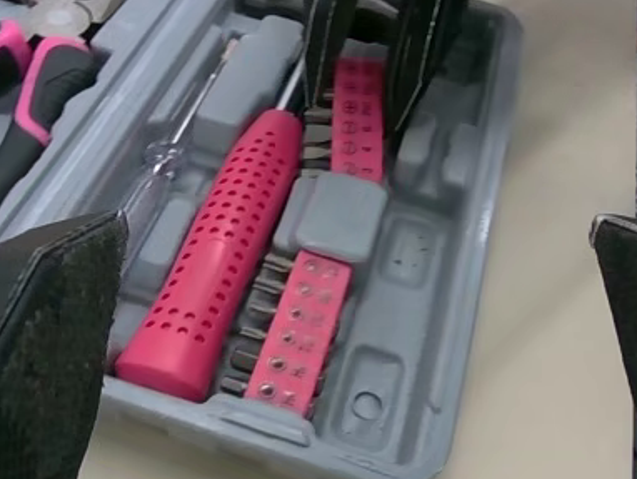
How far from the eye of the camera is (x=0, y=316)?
0.062m

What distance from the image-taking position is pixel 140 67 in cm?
20.9

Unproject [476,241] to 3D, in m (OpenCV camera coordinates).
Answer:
(0.047, 0.001, 0.194)

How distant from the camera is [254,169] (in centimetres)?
19.6

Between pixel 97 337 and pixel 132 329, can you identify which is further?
pixel 132 329

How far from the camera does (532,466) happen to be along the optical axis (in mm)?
182

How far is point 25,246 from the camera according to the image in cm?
7.4

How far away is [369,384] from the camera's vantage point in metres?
0.181

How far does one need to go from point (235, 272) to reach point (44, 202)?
54 millimetres

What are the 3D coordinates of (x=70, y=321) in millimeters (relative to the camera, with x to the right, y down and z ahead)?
(-29, 10, 76)

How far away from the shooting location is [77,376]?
0.078m

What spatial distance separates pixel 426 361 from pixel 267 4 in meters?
0.147

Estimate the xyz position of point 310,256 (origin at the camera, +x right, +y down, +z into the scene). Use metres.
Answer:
(-0.002, 0.005, 0.183)

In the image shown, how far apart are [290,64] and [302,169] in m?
0.044

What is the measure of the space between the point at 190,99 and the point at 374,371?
10.5 cm

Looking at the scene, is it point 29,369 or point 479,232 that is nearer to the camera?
point 29,369

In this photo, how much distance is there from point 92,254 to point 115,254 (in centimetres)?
1.1

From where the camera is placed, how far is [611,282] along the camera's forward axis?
9.5 cm

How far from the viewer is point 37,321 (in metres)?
0.067

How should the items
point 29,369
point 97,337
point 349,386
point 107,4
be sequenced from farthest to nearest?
point 107,4 → point 349,386 → point 97,337 → point 29,369

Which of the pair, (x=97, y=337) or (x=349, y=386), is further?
(x=349, y=386)

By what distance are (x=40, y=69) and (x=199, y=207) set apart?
6.8 cm

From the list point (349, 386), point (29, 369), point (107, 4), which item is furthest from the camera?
point (107, 4)
